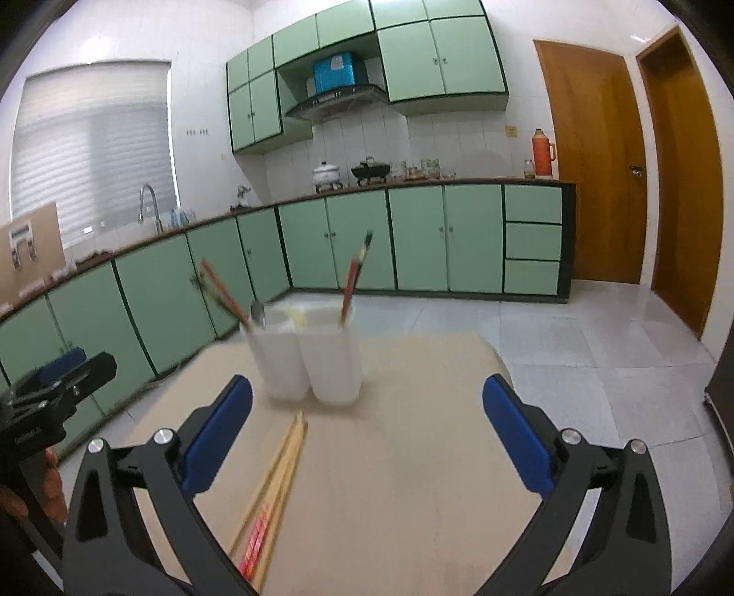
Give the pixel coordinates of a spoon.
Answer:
(258, 314)

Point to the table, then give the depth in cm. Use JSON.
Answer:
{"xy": [413, 482], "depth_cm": 23.7}

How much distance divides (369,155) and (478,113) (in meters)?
0.967

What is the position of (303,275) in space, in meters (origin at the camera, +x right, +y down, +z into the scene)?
(-0.527, -0.203, 2.250)

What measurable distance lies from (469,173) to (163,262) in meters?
2.152

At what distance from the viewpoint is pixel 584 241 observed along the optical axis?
1.710 meters

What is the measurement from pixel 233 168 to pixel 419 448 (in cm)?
270.8

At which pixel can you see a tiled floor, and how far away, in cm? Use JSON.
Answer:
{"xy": [596, 349], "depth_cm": 104.9}

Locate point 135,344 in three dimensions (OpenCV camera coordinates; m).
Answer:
(-1.233, 0.235, 1.101)

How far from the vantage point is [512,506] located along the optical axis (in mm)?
183

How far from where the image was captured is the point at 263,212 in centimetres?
197.2

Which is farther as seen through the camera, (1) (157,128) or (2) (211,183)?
(2) (211,183)

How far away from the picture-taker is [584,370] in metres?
0.946

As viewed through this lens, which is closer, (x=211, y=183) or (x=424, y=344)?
(x=424, y=344)

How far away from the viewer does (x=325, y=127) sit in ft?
7.139

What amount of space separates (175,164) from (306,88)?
1371mm

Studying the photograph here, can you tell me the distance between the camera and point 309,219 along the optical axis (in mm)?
2012

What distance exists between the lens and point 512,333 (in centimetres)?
133.5

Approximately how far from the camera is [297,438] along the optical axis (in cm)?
30.7
